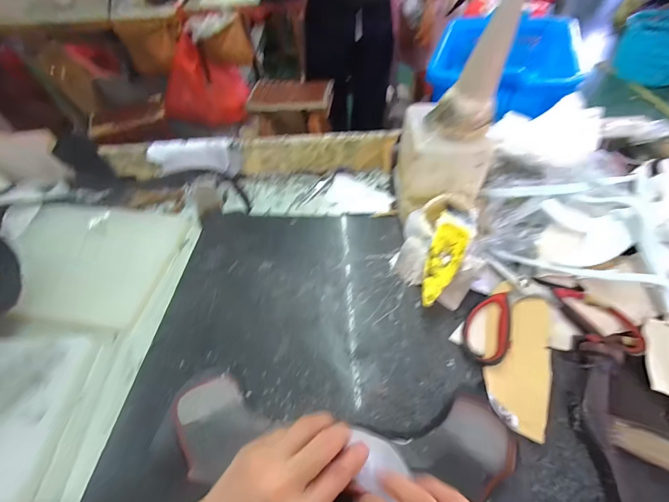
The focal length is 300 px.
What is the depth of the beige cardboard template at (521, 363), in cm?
31.9
